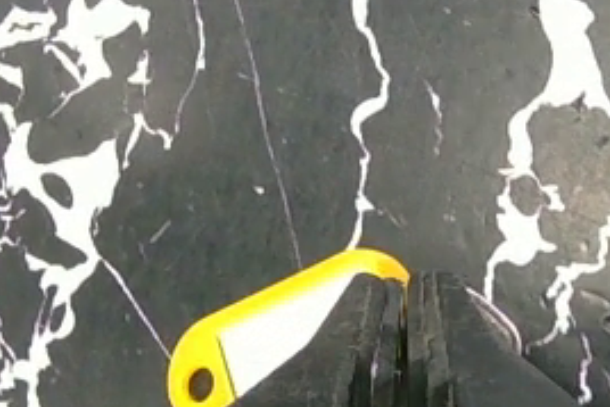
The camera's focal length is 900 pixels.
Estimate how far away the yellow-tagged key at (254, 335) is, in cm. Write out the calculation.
Physical size ≈ 4.6 cm
Edges: (169, 394), (380, 250)
Size in the image = √((380 - 169)² + (394 - 250)²) = 255 px
Depth = focal length × physical size / size in the image = 900 × 4.6 / 255 = 16.2 cm
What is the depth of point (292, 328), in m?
0.157
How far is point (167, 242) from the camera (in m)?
0.170
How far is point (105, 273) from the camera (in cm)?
17.2
